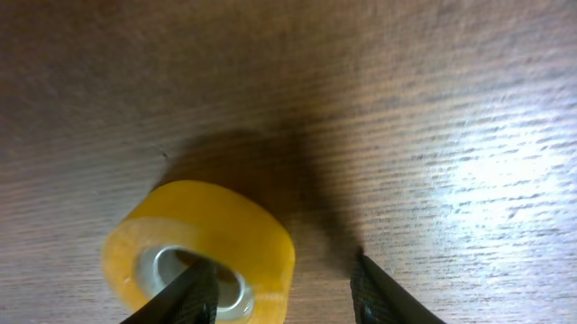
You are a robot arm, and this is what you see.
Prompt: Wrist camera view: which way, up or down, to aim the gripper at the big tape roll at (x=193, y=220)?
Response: up

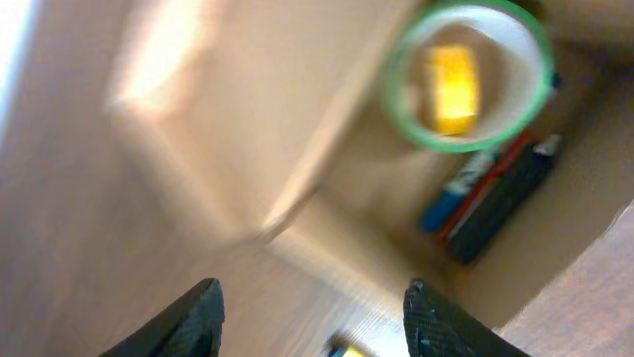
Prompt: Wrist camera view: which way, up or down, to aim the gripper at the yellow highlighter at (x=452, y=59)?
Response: up

